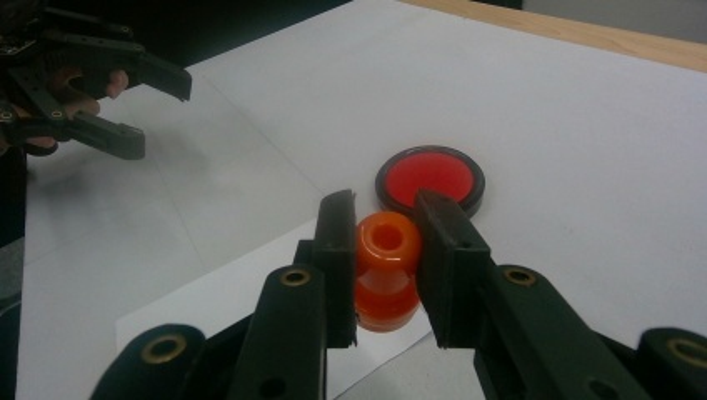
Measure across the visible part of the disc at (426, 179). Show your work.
Physical span ≈ 6.8 cm
Edge pixels: (376, 177), (484, 183)
Span in the image = √((484 − 376)² + (183 − 177)²) = 108 px
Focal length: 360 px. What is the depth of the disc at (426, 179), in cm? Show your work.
Distance = focal length × physical span ÷ span in the image = 360 × 6.8 ÷ 108 = 22.7 cm
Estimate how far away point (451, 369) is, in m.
0.16
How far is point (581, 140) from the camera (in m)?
0.25
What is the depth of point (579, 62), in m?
0.33
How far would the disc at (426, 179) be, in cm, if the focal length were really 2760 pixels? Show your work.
Distance = focal length × physical span ÷ span in the image = 2760 × 6.8 ÷ 108 = 173.8 cm
